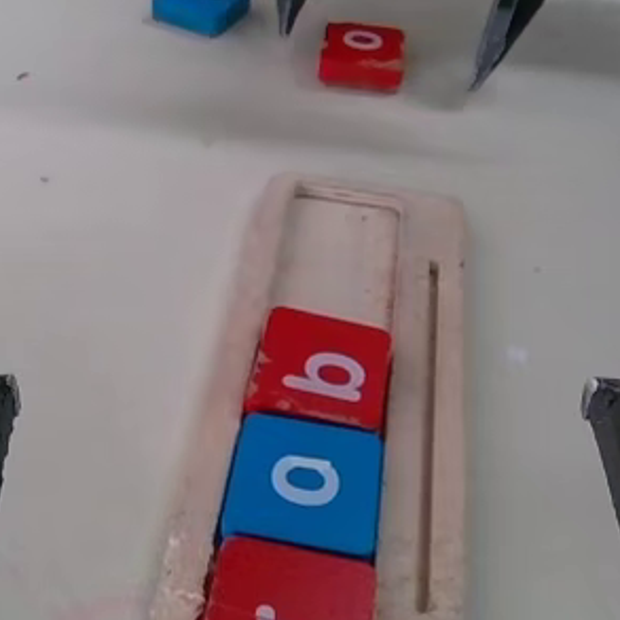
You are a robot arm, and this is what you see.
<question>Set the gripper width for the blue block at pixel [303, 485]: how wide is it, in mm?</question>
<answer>31 mm.</answer>
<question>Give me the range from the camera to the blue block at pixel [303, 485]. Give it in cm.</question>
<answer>17.6 cm.</answer>
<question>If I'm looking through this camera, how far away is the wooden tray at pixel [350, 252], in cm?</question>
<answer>23.5 cm.</answer>
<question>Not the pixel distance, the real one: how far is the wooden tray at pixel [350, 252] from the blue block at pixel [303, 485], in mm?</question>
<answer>83 mm.</answer>
